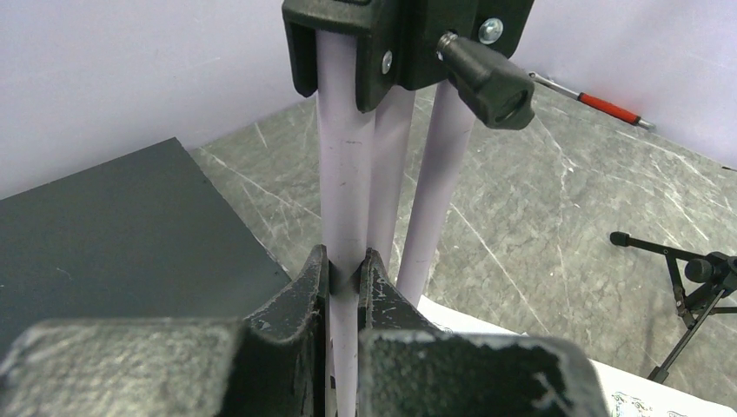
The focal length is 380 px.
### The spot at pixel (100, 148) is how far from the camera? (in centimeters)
It's 44.8 cm away.

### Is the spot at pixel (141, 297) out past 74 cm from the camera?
No.

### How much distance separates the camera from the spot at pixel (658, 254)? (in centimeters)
Somewhere near 44.5 cm.

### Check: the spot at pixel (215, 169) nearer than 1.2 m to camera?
Yes.

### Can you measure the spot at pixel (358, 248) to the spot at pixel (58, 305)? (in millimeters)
I'd say 332 mm.

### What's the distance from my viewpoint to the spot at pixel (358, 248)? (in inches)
The camera is 4.9 in from the spot at pixel (358, 248).

